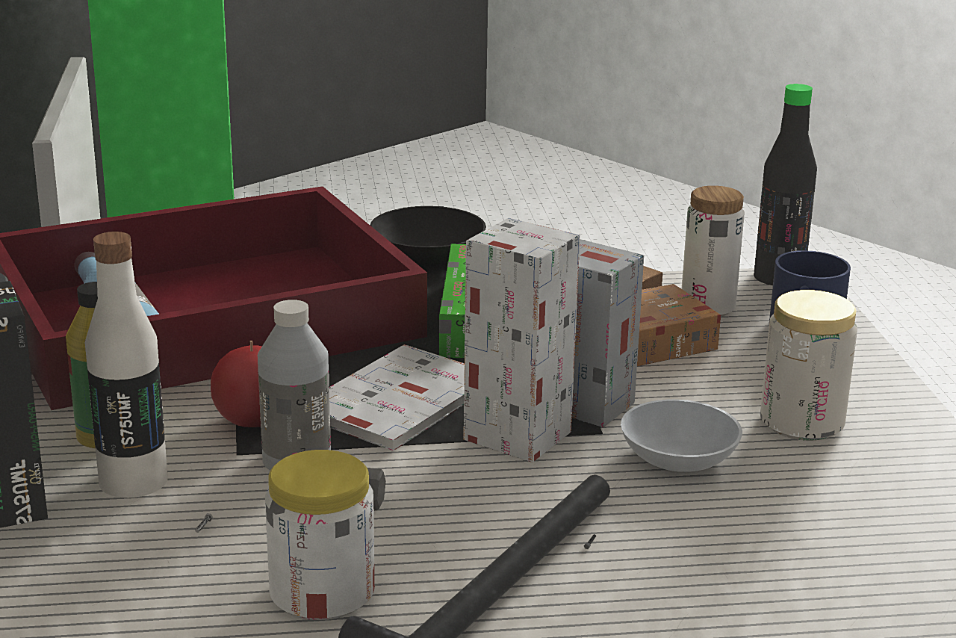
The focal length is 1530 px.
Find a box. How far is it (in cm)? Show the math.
Pixel: (520, 337)
Edge pixels: (513, 456), (524, 221)
Size in the image = √((524 − 513)² + (456 − 221)²) = 235 px
Physical size ≈ 21.5 cm
Distance from the camera = focal length × physical size / size in the image = 1530 × 21.5 / 235 = 140.0 cm
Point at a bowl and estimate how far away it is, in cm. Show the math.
Pixel: (681, 434)
Edge pixels: (624, 435), (741, 435)
Size in the image = 741 − 624 = 117 px
Physical size ≈ 10.7 cm
Distance from the camera = focal length × physical size / size in the image = 1530 × 10.7 / 117 = 139.9 cm
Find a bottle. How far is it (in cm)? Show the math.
Pixel: (293, 386)
Edge pixels: (259, 385), (328, 382)
Size in the image = √((328 − 259)² + (385 − 382)²) = 69 px
Physical size ≈ 6.1 cm
Distance from the camera = focal length × physical size / size in the image = 1530 × 6.1 / 69 = 135.3 cm
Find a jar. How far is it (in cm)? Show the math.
Pixel: (713, 246)
Edge pixels: (707, 306), (718, 186)
Size in the image = √((718 − 707)² + (306 − 186)²) = 121 px
Physical size ≈ 13.2 cm
Distance from the camera = focal length × physical size / size in the image = 1530 × 13.2 / 121 = 166.9 cm
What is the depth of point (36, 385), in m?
1.52
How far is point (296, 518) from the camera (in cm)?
113.3
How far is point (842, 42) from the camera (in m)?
4.17
